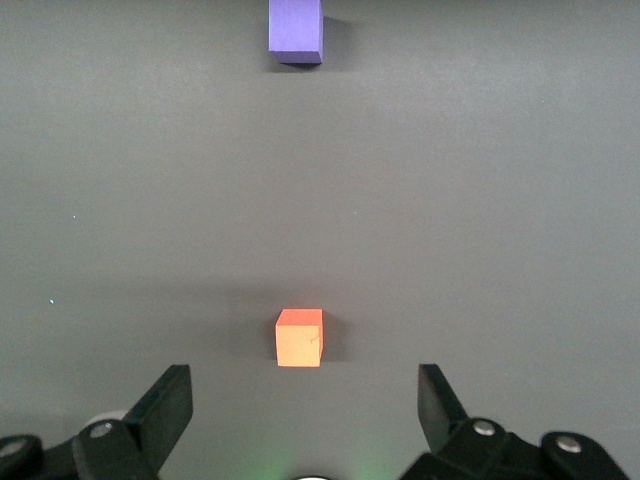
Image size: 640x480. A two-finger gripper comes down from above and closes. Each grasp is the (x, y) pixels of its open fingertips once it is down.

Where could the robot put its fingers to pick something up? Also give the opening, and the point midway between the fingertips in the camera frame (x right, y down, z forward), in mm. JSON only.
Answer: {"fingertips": [[274, 335], [328, 336]], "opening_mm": 81, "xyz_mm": [-32, 139, 570]}

